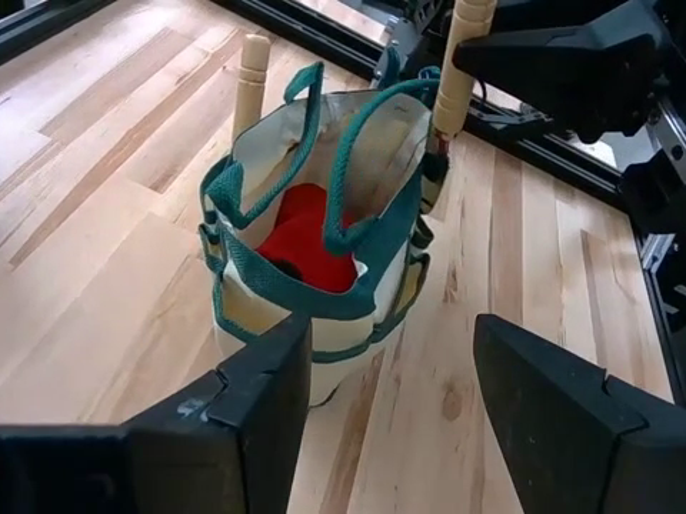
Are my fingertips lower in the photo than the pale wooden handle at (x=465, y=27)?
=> yes
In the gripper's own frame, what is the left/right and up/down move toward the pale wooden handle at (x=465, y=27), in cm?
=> right by 3.9 cm / up by 8.2 cm
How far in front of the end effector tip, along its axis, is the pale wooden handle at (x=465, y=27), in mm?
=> 127 mm
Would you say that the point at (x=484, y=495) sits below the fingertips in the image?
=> yes
